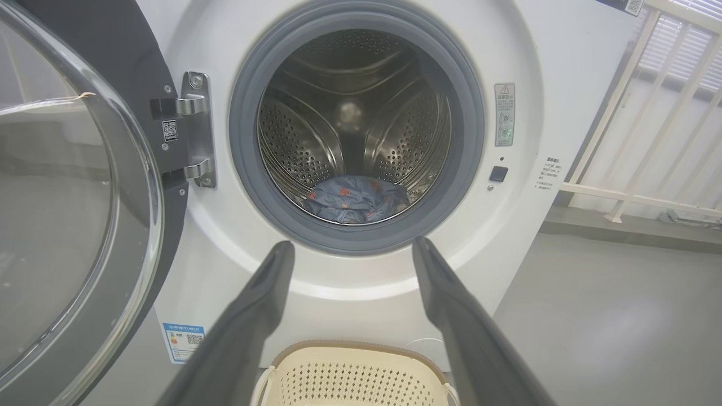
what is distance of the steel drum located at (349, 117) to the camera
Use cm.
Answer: 67.0 centimeters.
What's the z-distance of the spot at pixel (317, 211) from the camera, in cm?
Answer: 54.1 centimeters.
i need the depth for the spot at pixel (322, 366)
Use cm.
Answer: 48.3 centimeters.
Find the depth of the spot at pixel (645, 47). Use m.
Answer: 1.132 meters.
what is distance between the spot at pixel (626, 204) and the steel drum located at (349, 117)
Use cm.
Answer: 172.4 centimeters.
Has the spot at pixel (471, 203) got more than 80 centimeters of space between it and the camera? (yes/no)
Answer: No.
